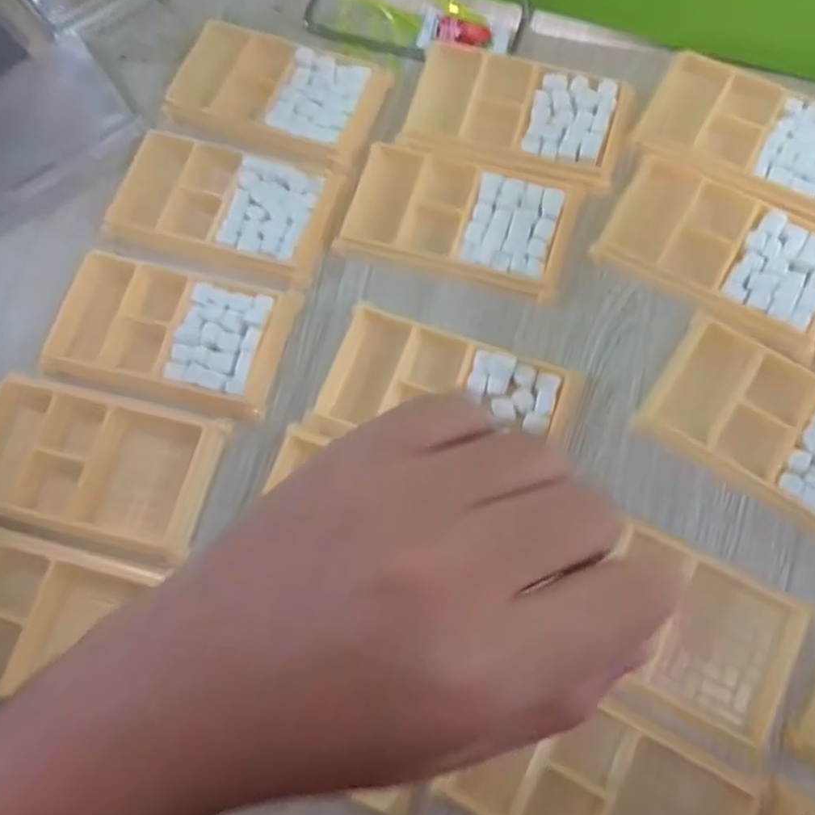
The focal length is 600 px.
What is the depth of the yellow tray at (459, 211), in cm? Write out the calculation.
Edge pixels: (353, 192), (568, 244)
Real size ≈ 13.4 cm
Size in pixels = √((568 − 353)² + (244 − 192)²) = 221 px
Distance = focal length × real size ÷ size in pixels = 600 × 13.4 ÷ 221 = 36.4 cm
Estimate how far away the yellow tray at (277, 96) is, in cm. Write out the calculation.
Edge pixels: (177, 69), (373, 125)
Real size ≈ 13.4 cm
Size in pixels = √((373 − 177)² + (125 − 69)²) = 204 px
Distance = focal length × real size ÷ size in pixels = 600 × 13.4 ÷ 204 = 39.4 cm
